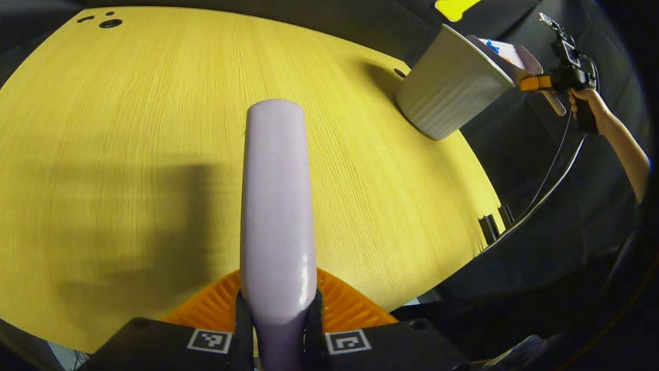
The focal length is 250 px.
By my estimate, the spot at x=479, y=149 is 84.8 centimeters from the camera.
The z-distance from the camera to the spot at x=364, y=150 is 36.3 centimeters.
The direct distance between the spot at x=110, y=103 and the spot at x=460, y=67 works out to 54.7 centimeters.
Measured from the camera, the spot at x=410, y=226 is 33.8 centimeters away.
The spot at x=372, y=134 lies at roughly 39.9 centimeters from the camera.
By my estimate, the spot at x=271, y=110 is 13.0 centimeters from the camera.
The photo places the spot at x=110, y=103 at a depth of 17.7 centimeters.
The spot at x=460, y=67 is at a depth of 36.1 centimeters.
